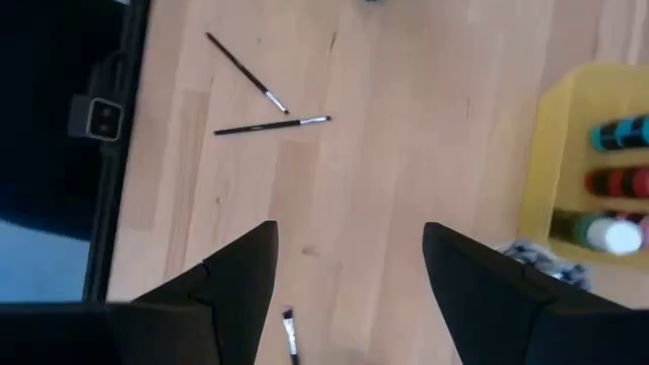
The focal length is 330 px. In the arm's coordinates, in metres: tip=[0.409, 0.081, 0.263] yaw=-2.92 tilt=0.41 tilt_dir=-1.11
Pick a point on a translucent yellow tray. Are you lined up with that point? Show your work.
Translucent yellow tray: at (600, 94)
Spot straight below the gripper: (357, 203)
Gap right in the image ≈ 0.268 m
Gap up in the image ≈ 0.120 m
Image right, in the arm's axes = (cos(yaw), sin(yaw)) = (cos(-2.92), sin(-2.92)) = (-0.976, -0.220)
Image up, in the arm's axes = (-sin(yaw), cos(yaw)) = (0.220, -0.976)
Move = gap right × image right + gap up × image up = 0.268 × (-0.976, -0.220) + 0.120 × (0.220, -0.976) = (-0.235, -0.176) m
Goal = tip + move = (0.409, 0.081) + (-0.235, -0.176) = (0.174, -0.095) m
Length of the move = √((-0.235)² + (-0.176)²) = 0.294 m
Lined up (within 0.02 m)? 0.294 ≥ 0.02, so no
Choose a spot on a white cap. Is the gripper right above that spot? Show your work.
White cap: at (614, 236)
Spot straight below the gripper: (357, 203)
Gap right in the image ≈ 0.207 m
Gap up in the image ≈ -0.023 m
Image right, in the arm's axes = (cos(yaw), sin(yaw)) = (cos(-2.92), sin(-2.92)) = (-0.976, -0.220)
Image up, in the arm's axes = (-sin(yaw), cos(yaw)) = (0.220, -0.976)
Move = gap right × image right + gap up × image up = 0.207 × (-0.976, -0.220) + (-0.023) × (0.220, -0.976) = (-0.207, -0.023) m
Goal = tip + move = (0.409, 0.081) + (-0.207, -0.023) = (0.202, 0.058) m
Length of the move = √((-0.207)² + (-0.023)²) = 0.208 m
Lined up (within 0.02 m)? 0.208 ≥ 0.02, so no
